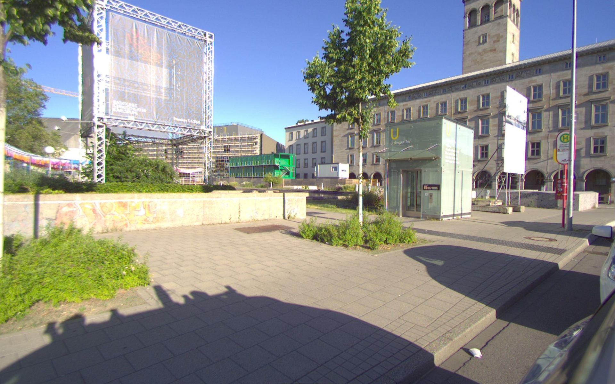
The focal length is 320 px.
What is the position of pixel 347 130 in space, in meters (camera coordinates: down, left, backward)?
(-13.25, -10.30, -75.25)

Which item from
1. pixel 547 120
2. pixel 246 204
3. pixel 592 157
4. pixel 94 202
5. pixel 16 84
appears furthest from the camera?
pixel 547 120

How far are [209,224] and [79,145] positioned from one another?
12251mm

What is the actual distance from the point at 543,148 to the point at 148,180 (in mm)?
53872

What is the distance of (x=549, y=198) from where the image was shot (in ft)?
78.8

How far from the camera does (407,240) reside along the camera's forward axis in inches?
313

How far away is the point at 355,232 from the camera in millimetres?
7277

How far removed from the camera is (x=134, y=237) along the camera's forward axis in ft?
23.5

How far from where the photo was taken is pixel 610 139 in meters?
41.7

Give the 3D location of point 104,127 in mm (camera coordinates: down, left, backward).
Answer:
(-2922, 9888, -15822)

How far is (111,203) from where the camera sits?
785cm

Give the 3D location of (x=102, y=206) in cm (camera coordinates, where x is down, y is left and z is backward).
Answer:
(42, 489, -776)

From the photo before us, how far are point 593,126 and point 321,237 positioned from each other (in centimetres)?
5323

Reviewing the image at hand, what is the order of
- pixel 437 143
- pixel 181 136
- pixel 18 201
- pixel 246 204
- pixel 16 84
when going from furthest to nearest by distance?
pixel 181 136 → pixel 437 143 → pixel 246 204 → pixel 18 201 → pixel 16 84

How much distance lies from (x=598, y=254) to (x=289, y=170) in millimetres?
73014

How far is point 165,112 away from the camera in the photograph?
1501cm

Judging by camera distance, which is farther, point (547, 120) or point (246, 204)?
point (547, 120)

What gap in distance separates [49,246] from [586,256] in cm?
1049

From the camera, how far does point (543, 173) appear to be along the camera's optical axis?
50.1 meters

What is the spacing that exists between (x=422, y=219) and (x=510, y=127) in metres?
9.45

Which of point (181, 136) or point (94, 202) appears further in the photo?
point (181, 136)

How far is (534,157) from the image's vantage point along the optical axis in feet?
157
